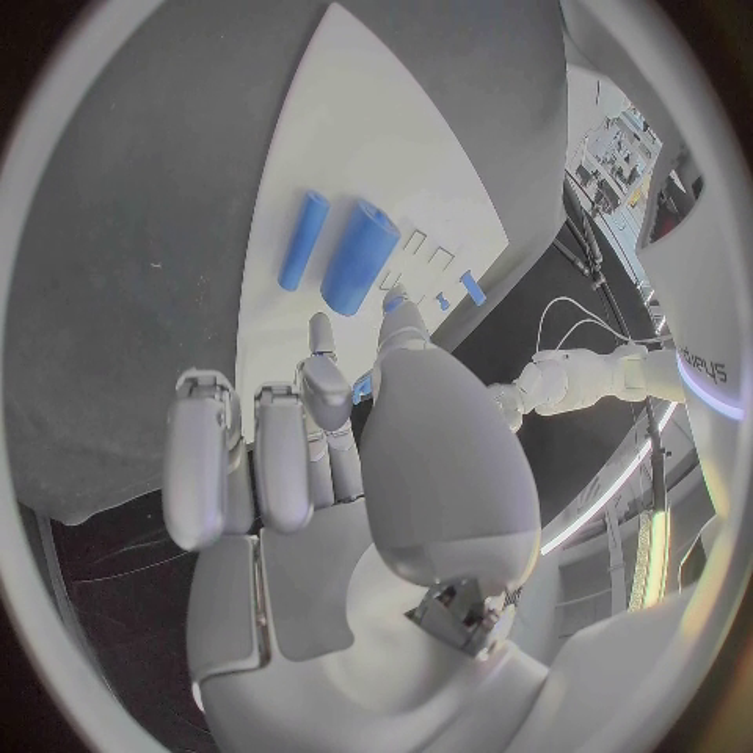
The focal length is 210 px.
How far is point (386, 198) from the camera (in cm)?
12.5
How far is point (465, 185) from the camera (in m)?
0.148
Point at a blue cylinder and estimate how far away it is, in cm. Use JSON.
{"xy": [369, 236], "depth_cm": 11.4}
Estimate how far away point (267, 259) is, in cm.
11.2
